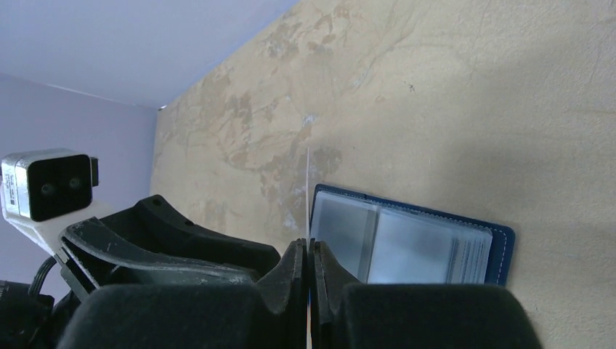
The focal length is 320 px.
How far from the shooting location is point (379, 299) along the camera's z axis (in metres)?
0.034

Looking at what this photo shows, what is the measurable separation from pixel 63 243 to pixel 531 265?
0.264m

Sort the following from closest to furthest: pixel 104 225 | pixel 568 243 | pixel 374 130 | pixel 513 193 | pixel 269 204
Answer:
pixel 568 243, pixel 513 193, pixel 104 225, pixel 374 130, pixel 269 204

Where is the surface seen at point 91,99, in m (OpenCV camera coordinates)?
(-0.483, -0.169, 0.676)

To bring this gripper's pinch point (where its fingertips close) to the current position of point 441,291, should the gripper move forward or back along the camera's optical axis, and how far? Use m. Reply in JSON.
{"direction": "back", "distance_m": 0.112}

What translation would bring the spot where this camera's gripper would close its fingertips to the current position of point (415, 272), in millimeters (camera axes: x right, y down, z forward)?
(62, 19, 38)

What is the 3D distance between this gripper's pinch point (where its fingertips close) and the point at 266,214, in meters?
0.207

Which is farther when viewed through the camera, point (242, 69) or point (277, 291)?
point (242, 69)

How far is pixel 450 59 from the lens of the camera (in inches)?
8.10

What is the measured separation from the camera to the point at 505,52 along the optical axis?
181 millimetres

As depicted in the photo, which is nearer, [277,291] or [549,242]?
[277,291]

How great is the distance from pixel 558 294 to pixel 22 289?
0.336 metres

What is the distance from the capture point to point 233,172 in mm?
417

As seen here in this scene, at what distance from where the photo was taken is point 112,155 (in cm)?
69.8

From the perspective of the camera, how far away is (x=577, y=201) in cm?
14.9

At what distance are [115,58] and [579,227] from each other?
0.601 meters

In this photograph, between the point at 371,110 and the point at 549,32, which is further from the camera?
the point at 371,110

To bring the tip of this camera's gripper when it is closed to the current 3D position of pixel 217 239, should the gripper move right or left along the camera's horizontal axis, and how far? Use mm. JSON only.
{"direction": "left", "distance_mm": 65}

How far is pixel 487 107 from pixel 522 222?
6.8 centimetres

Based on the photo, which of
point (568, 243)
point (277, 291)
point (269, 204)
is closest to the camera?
point (277, 291)

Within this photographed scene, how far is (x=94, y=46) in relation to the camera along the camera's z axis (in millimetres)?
460

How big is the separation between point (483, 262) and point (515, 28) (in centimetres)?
13.3

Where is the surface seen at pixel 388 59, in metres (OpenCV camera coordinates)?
(0.059, -0.091, 0.243)

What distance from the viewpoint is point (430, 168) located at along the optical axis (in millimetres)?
208

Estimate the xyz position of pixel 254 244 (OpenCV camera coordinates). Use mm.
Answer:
(-41, 46, 219)

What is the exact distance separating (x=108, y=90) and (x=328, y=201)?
60.3cm

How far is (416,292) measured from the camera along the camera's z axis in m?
0.034
